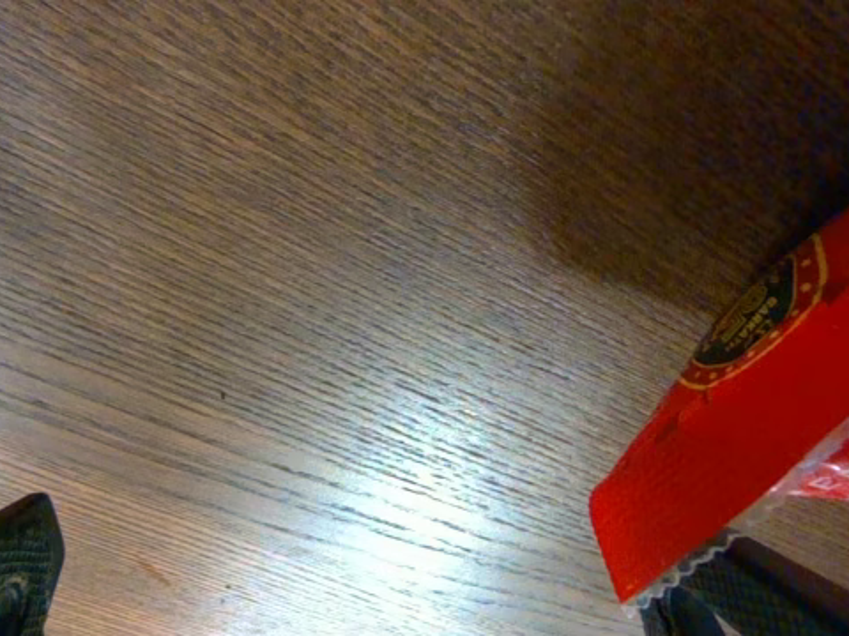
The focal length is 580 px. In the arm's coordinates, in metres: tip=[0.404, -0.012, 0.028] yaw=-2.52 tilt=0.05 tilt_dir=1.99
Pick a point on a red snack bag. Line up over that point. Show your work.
Red snack bag: at (779, 421)
Going straight down, the gripper lands at: (344, 391)
Gap right in the picture ~ 0.056 m
Gap up in the picture ~ 0.030 m, ignoring height (the point only appears below the landing spot because of the viewpoint)
Picture right, in the arm's axes = (cos(yaw), sin(yaw)) = (cos(-2.52), sin(-2.52)) = (-0.813, -0.582)
Picture up, in the arm's axes = (-sin(yaw), cos(yaw)) = (0.582, -0.813)
Move = gap right * picture right + gap up * picture up = 0.056 * (-0.813, -0.582) + 0.030 * (0.582, -0.813) = (-0.028, -0.057) m
New position = tip + move = (0.404, -0.012) + (-0.028, -0.057) = (0.376, -0.069) m
Length of the move = sqrt((-0.028)**2 + (-0.057)**2) = 0.064 m
Lined up already (within 0.02 m)? 0.064 >= 0.02, so no
